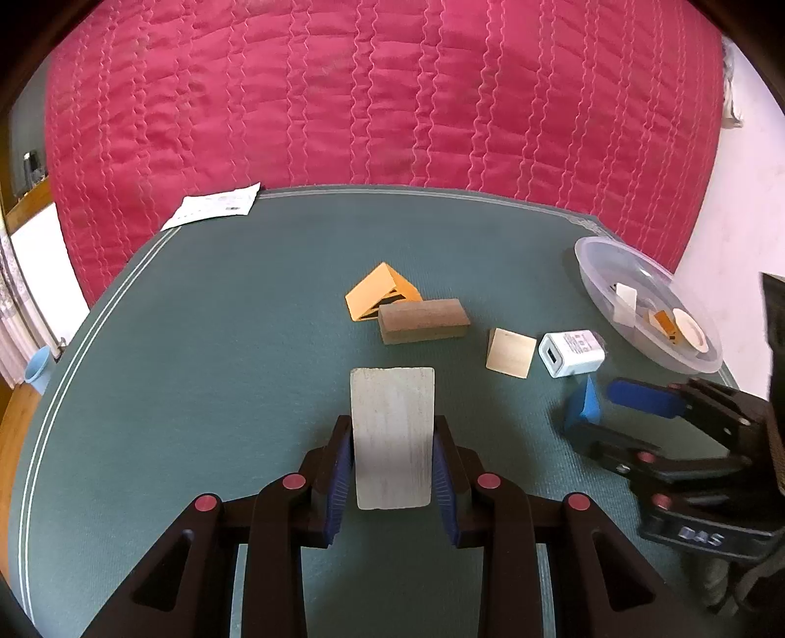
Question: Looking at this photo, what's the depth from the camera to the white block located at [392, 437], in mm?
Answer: 104 millimetres

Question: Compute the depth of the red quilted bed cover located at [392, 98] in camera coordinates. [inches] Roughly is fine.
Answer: 14 inches

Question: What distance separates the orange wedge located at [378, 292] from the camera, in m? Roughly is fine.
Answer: 0.21 metres

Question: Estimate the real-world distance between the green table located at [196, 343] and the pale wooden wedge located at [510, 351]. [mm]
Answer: 221 millimetres

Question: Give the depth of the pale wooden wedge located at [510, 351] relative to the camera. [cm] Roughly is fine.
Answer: 19 centimetres

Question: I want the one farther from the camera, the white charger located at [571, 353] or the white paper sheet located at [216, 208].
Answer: the white paper sheet

